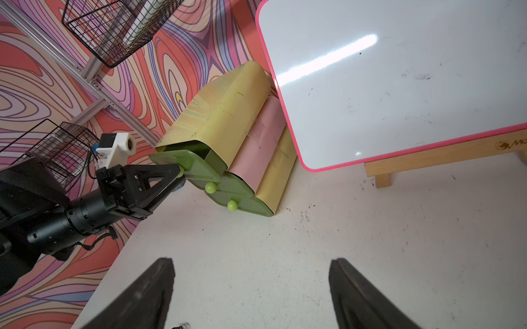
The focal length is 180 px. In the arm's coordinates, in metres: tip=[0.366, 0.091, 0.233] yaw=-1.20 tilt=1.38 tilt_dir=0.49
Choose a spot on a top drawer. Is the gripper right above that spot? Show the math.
Top drawer: at (196, 166)
Where the gripper would land: below the picture
Offset right in the picture ≈ -0.128 m
Offset up in the picture ≈ 0.184 m
Picture right, in the arm's axes = (cos(yaw), sin(yaw)) = (cos(-1.20), sin(-1.20)) = (0.362, -0.932)
Picture up, in the arm's axes = (-sin(yaw), cos(yaw)) = (0.932, 0.362)
Move = offset right × picture right + offset up × picture up = -0.128 × (0.362, -0.932) + 0.184 × (0.932, 0.362) = (0.125, 0.186) m
Goal = tip + move = (0.366, 0.091) + (0.125, 0.186) = (0.491, 0.277) m
Distance to move = √(0.125² + 0.186²) = 0.224 m
Lined up (within 0.02 m)? 0.224 ≥ 0.02, so no
